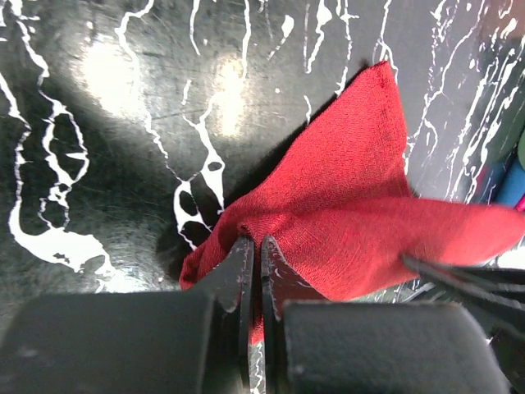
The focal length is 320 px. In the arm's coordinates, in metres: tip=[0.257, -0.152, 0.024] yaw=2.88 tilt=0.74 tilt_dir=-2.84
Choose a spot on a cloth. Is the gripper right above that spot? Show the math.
Cloth: pixel (341, 213)
Where the gripper would land: (259, 241)
Error right in the image ≈ 0.055 m
Error up in the image ≈ -0.003 m
Image right, in the arm's axes = (cos(yaw), sin(yaw)) = (cos(2.88), sin(2.88)) = (-0.966, 0.259)
Image up, in the arm's axes = (-sin(yaw), cos(yaw)) = (-0.259, -0.966)
Move = error right × image right + error up × image up = 0.055 × (-0.966, 0.259) + (-0.003) × (-0.259, -0.966) = (-0.052, 0.017) m
Goal = tip + move = (0.257, -0.152) + (-0.052, 0.017) = (0.205, -0.135) m
Distance to move = √((-0.052)² + 0.017²) = 0.055 m
Lined up (within 0.02 m)? 0.055 ≥ 0.02, so no
